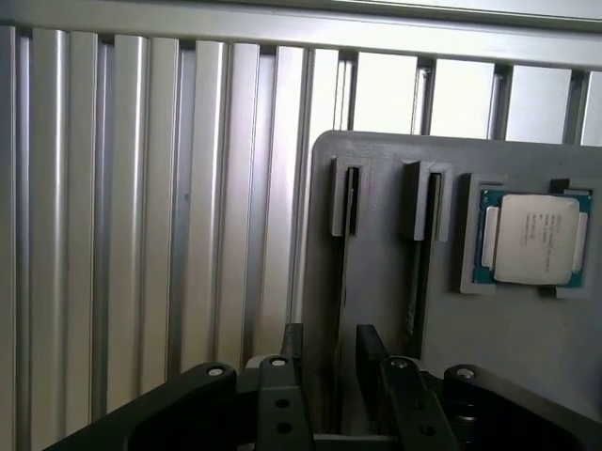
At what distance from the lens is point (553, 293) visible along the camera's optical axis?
180 millimetres

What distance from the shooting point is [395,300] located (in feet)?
0.616

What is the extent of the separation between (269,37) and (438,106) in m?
0.092

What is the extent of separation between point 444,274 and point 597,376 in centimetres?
9.9

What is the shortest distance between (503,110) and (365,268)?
0.109m

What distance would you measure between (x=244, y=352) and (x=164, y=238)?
0.243ft

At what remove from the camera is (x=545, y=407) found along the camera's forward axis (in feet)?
0.275

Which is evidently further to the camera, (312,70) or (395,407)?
(312,70)

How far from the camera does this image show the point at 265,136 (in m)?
0.190

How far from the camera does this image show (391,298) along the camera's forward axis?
0.616 ft

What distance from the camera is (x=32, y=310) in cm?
19.4

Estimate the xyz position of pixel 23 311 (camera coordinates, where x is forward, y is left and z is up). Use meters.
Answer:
(0.195, 0.147, -0.043)

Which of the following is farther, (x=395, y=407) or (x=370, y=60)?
(x=370, y=60)

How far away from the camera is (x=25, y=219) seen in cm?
19.0

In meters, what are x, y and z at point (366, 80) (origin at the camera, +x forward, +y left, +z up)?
(0.186, -0.033, 0.076)

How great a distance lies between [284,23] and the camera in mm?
184

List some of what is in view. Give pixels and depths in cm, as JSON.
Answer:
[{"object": "ram", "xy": [344, 281], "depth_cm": 17.7}, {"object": "grey holder plate", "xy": [376, 160], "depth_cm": 18.3}, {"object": "processor chip", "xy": [532, 240], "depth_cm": 17.2}]

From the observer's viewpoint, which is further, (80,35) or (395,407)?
(80,35)
